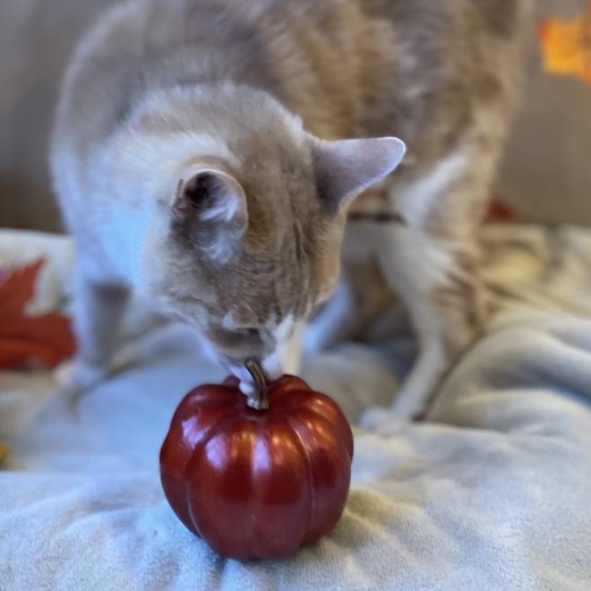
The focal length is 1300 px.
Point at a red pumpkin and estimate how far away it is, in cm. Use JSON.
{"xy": [257, 467], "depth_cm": 57.5}
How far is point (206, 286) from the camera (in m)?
0.614
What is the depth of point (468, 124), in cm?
82.7
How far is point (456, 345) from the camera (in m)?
0.826
